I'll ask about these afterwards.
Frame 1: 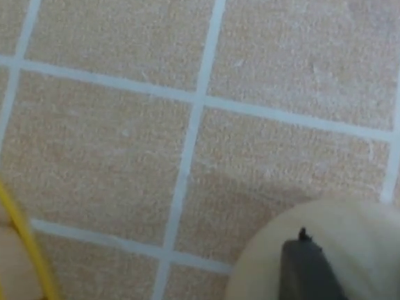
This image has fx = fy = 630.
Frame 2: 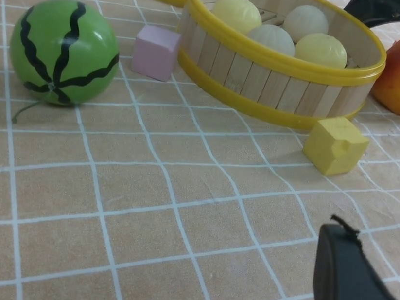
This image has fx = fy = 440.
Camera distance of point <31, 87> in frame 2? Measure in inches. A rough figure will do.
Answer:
Around 12 inches.
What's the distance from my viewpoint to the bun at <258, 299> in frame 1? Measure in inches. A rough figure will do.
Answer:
Around 5 inches.
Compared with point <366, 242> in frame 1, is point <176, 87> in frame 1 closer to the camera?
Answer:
No.
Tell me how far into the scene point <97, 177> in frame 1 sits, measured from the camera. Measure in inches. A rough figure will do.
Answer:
Around 6 inches.
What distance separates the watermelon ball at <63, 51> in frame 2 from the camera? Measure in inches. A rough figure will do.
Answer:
Around 11 inches.
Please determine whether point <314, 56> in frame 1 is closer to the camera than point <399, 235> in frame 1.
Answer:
No.
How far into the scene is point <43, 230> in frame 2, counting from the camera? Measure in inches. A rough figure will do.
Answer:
Around 10 inches.
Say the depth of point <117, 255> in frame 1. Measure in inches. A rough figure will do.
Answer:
Around 6 inches.
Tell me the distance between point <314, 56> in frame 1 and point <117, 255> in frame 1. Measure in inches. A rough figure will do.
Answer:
Around 3 inches.
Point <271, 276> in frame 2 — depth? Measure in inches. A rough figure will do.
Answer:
Around 11 inches.
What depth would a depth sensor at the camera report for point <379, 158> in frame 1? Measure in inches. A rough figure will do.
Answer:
Around 6 inches.
